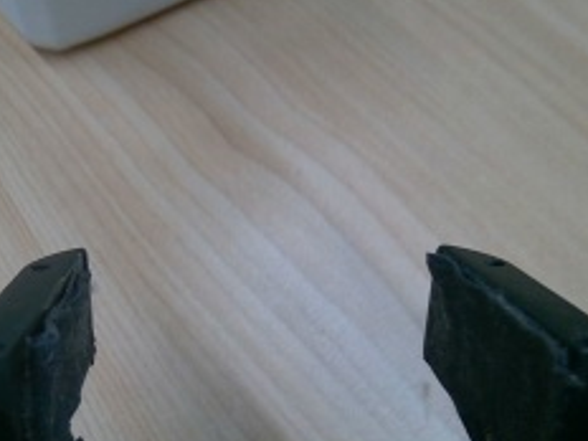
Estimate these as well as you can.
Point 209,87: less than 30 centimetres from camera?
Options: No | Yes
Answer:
Yes
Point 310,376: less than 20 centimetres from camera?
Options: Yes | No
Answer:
Yes
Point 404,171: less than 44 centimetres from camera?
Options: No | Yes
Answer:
Yes
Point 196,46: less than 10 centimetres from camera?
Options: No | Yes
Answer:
No
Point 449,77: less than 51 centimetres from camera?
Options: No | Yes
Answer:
Yes
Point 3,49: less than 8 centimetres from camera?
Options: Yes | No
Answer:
No
